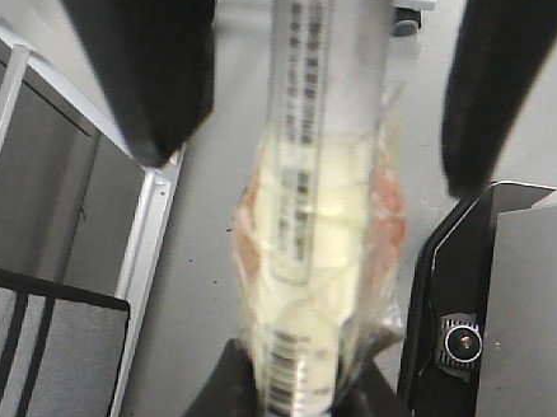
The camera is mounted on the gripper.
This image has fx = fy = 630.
Question: Given pixel column 548, row 247 and pixel column 52, row 45, return the one closer to the camera.
Answer: pixel column 52, row 45

Question: Given pixel column 211, row 173 and pixel column 337, row 70, return the one closer to the camera.
Answer: pixel column 337, row 70

